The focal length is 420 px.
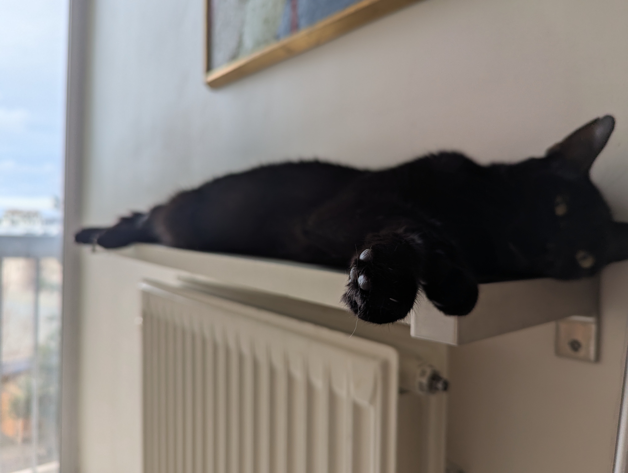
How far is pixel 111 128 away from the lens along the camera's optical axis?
1502 millimetres

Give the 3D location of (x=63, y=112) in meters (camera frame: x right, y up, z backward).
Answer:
(-0.98, 0.48, -1.64)

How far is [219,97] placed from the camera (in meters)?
1.04

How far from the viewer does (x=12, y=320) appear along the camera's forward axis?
151 centimetres

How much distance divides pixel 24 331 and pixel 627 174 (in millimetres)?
1817

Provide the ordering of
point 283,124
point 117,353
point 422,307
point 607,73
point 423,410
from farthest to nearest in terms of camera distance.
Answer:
point 117,353, point 283,124, point 423,410, point 607,73, point 422,307

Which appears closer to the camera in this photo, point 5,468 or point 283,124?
point 283,124

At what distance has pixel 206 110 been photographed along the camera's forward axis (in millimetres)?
1088

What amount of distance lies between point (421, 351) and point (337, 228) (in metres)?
0.21

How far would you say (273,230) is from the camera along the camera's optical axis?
0.69 m

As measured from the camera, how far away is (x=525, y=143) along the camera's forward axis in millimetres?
533

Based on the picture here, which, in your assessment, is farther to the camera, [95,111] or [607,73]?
[95,111]

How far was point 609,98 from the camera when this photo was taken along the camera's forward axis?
46 cm

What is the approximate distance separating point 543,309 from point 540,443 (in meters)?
0.25

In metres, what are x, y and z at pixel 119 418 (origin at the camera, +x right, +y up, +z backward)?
(-0.67, -0.63, -1.44)

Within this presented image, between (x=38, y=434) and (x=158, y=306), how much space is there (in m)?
1.09

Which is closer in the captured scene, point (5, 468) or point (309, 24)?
point (309, 24)

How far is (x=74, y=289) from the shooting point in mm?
1675

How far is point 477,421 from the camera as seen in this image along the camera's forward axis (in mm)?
574

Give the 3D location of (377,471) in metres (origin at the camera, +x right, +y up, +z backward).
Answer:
(0.08, -0.29, -0.51)

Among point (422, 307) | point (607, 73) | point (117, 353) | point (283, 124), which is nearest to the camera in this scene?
point (422, 307)

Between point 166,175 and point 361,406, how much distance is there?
3.06 feet

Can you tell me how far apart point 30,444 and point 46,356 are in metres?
0.31
